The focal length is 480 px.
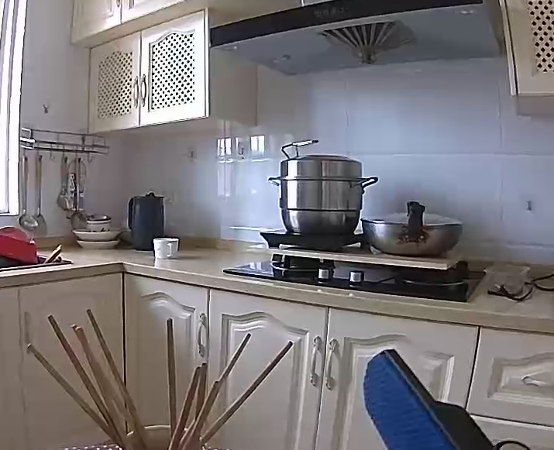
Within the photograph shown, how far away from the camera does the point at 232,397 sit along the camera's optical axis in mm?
1422

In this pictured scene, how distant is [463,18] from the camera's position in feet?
3.835

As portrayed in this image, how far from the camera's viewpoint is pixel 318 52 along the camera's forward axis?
5.243 feet

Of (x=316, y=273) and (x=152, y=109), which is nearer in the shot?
(x=316, y=273)

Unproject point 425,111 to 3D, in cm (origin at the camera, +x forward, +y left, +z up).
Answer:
(165.2, -55.5, 40.2)

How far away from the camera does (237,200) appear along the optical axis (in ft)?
6.926

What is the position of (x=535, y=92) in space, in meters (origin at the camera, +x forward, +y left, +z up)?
(1.164, -0.746, 0.357)

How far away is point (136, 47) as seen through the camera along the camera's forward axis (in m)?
1.975

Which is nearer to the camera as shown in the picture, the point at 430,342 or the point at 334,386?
the point at 430,342

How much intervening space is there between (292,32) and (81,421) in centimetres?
149.6

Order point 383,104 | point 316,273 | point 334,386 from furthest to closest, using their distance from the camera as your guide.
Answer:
point 383,104 > point 316,273 > point 334,386

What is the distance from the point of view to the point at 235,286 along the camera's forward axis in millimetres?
1395

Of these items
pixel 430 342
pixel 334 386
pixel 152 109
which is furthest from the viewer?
pixel 152 109

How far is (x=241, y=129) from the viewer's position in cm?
207.7

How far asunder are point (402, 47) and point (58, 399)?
1.662m

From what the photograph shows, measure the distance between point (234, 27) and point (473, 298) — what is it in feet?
3.571

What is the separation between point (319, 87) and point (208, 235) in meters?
0.854

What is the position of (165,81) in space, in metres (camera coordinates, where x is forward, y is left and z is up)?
(1.886, 0.449, 0.601)

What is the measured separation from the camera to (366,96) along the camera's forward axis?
1.768 meters

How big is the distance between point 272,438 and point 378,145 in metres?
1.090

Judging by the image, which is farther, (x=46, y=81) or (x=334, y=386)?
(x=46, y=81)

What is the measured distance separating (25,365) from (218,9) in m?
1.487

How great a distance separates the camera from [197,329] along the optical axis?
1.482 metres
